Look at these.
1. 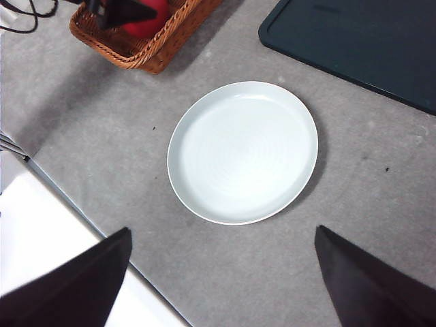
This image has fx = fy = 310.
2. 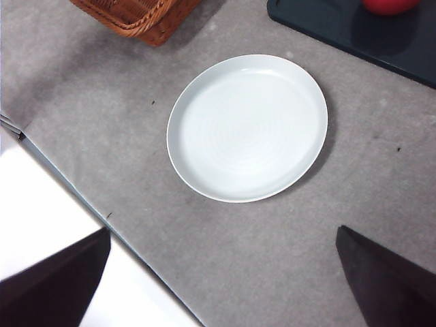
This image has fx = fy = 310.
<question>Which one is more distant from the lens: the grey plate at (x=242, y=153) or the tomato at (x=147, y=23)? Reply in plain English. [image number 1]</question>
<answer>The more distant is the tomato.</answer>
